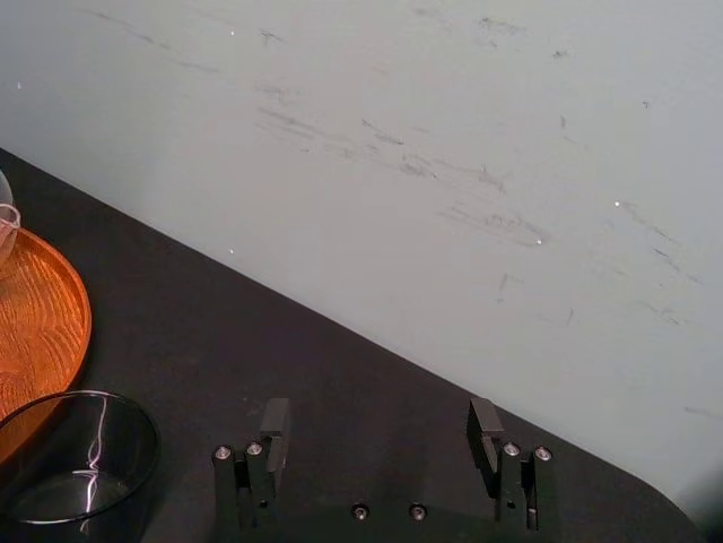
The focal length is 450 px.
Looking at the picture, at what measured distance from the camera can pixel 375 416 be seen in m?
0.350

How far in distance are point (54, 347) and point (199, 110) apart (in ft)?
0.821

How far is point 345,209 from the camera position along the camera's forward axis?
0.412 meters

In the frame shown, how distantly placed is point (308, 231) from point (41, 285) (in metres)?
0.221

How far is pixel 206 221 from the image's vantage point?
0.461m

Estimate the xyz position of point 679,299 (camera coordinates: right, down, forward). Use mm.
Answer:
(251, 17, 350)

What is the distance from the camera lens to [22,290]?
12.80 inches

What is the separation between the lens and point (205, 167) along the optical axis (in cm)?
44.2

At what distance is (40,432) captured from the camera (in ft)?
0.668

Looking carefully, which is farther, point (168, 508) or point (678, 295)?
point (678, 295)

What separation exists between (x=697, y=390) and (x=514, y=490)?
32.5 cm

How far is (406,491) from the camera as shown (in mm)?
298

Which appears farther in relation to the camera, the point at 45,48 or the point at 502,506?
the point at 45,48

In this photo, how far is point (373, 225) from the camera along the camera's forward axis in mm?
409

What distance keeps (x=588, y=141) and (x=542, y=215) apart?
63 mm

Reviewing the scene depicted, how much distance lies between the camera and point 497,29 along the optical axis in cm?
32.7

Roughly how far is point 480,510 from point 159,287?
0.316 metres

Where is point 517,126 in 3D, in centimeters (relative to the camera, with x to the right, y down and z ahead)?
(12.0, -11.9, 34.5)

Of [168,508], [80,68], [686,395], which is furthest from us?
[80,68]

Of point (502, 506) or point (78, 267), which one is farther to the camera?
point (78, 267)

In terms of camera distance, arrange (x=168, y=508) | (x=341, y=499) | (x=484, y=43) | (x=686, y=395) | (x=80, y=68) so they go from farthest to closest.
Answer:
(x=80, y=68) > (x=686, y=395) > (x=484, y=43) > (x=341, y=499) > (x=168, y=508)

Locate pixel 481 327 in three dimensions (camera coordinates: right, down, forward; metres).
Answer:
(0.108, 0.045, 0.409)

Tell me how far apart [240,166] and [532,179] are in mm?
267
